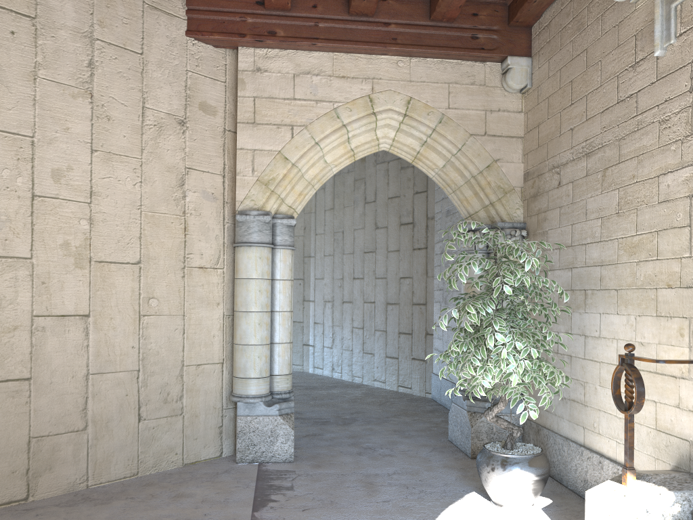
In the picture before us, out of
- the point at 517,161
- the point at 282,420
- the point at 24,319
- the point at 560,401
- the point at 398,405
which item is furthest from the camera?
the point at 398,405

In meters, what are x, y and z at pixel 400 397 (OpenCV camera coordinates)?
(0.64, 1.28, 7.05)

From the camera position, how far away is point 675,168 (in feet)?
9.13

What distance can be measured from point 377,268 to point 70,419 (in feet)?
16.1

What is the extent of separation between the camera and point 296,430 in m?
5.23

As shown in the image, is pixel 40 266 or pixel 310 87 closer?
pixel 40 266

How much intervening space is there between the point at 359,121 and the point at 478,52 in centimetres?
100

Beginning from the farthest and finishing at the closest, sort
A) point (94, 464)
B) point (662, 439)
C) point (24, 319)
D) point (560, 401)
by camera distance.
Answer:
point (560, 401) → point (94, 464) → point (24, 319) → point (662, 439)

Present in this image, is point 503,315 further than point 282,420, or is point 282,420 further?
point 282,420

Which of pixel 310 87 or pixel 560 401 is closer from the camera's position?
pixel 560 401

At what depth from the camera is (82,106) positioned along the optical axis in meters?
3.57

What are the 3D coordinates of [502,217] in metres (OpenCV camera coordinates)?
(1.17, -0.53, 4.48)

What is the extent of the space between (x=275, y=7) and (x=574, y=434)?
3.43 metres

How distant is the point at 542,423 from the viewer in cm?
412

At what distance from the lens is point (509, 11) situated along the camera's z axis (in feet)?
14.3

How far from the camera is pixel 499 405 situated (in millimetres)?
3318

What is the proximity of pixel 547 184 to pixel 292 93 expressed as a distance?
1.90 meters

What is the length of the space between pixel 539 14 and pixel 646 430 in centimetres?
288

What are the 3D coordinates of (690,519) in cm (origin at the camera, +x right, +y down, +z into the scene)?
(142, 95, 247)

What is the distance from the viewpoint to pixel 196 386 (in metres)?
4.16

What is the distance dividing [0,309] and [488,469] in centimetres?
279

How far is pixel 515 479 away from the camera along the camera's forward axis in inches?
127

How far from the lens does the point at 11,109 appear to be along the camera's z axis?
3.27 meters
